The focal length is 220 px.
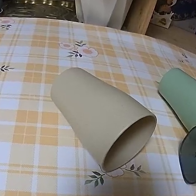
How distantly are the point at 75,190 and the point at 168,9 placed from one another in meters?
0.694

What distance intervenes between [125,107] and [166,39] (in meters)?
0.534

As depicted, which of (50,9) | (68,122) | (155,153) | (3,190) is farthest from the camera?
(50,9)

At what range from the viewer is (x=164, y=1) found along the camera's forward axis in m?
0.670

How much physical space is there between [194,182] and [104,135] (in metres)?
0.126

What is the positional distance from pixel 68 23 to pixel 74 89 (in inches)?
12.13

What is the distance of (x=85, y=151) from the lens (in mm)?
231

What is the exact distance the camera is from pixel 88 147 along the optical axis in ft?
0.664

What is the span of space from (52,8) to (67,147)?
0.512 m

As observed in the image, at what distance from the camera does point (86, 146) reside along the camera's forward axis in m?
0.207

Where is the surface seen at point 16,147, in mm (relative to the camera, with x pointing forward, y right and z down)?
(211, -84, 50)

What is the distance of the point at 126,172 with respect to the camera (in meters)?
0.224

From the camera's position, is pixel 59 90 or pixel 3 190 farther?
pixel 59 90

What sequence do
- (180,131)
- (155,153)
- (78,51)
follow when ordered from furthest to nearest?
(78,51), (180,131), (155,153)

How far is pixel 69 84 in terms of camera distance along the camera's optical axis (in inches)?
9.10

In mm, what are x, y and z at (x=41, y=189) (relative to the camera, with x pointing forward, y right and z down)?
(185, -52, 84)

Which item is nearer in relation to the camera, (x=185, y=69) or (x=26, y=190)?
(x=26, y=190)

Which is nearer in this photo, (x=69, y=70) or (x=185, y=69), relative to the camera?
(x=69, y=70)

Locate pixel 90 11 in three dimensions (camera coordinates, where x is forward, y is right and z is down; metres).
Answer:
(0.509, -0.010, -0.213)

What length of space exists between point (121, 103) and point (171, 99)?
148 millimetres

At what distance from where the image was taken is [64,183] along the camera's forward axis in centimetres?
19.6

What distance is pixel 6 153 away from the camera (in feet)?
0.666

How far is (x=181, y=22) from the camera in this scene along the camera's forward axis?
798 millimetres
